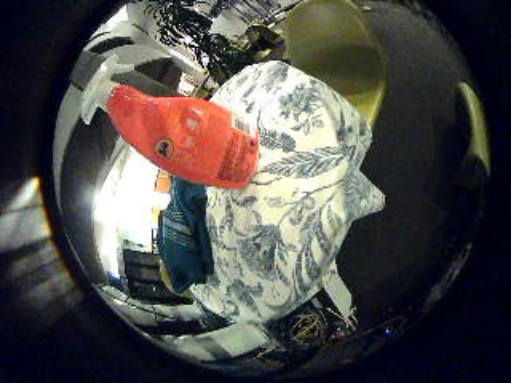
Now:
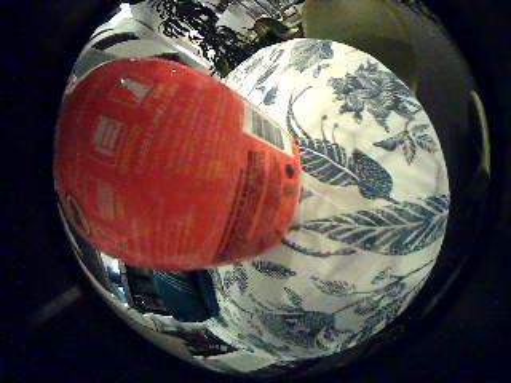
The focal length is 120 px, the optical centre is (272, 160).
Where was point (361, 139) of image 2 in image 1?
[285, 127]
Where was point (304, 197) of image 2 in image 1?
[261, 157]
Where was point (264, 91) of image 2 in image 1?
[247, 103]
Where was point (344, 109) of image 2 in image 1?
[281, 113]
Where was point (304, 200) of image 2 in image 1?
[260, 158]
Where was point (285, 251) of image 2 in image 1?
[251, 187]
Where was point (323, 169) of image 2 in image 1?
[269, 143]
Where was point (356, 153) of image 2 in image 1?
[282, 134]
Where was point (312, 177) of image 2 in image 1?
[264, 148]
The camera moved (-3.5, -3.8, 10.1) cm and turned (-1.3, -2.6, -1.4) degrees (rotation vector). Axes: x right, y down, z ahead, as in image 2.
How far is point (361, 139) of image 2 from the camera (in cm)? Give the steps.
Same point in image 1: (285, 127)
Lens distortion: too large to triangulate
Depth by eye ~ 7.3 cm
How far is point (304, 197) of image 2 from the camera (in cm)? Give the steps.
Same point in image 1: (261, 157)
Lens distortion: small
Corrected for the turn = (261, 157) rotated by (1.3, 2.6, 1.4) degrees = (267, 154)
Parallax in y = 154 - 197 = -43 px
Pixels from centre = 154 - 160 = -6 px
Depth = (focal length * move down - pixels from centre * move ahead) / parallax = (120 * (-3.8) - (-6) * 10.1) / (-43) = (-456 - (-60.6)) / (-43) = -395.4 / (-43) = 9.2 cm
